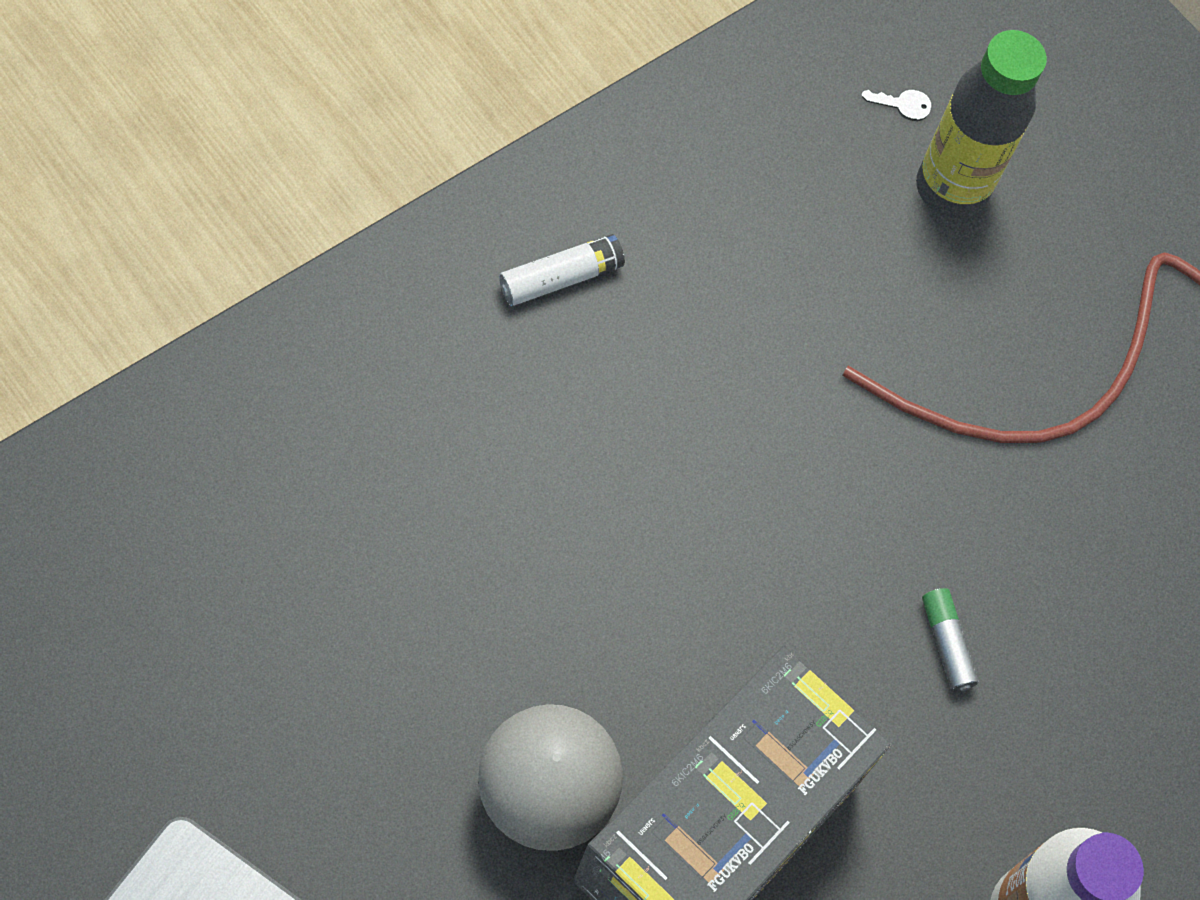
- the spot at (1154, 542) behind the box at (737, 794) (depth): 15 cm
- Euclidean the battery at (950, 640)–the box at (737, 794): 16 cm
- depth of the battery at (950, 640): 103 cm
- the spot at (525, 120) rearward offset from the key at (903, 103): 75 cm
